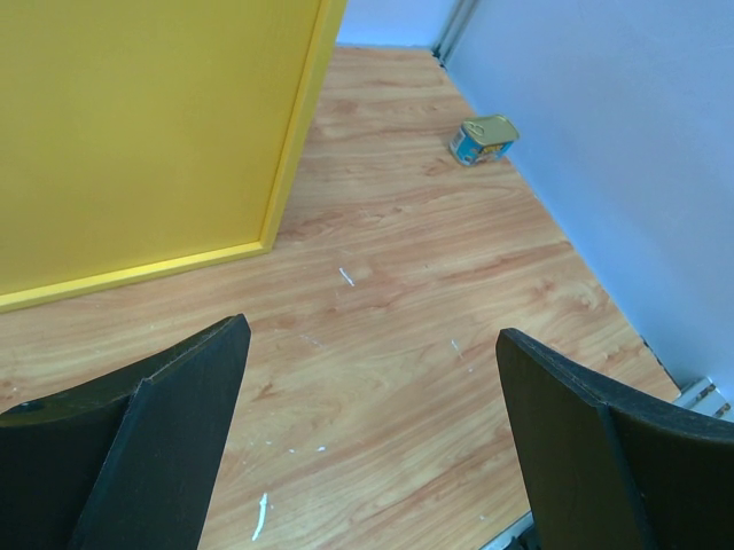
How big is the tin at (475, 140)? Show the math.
Actual size: about 11.0 cm
Edge pixels: (450, 146), (516, 131)
Size in pixels = sqrt((516 - 450)^2 + (146 - 131)^2) = 68 px
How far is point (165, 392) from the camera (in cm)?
9.1
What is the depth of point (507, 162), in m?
0.734
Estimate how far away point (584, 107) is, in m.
0.683
